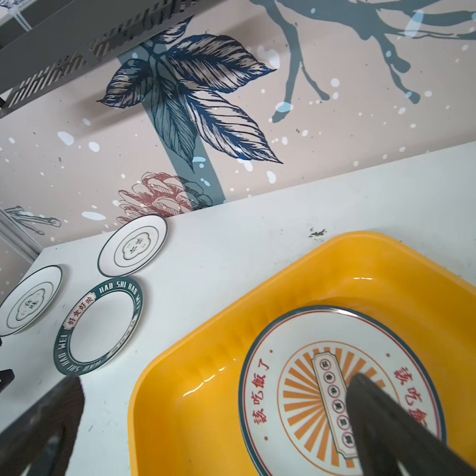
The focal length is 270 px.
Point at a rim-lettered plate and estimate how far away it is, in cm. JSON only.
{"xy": [321, 344], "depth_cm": 30.3}
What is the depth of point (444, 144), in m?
0.479
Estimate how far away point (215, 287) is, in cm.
45.5
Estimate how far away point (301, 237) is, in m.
0.458
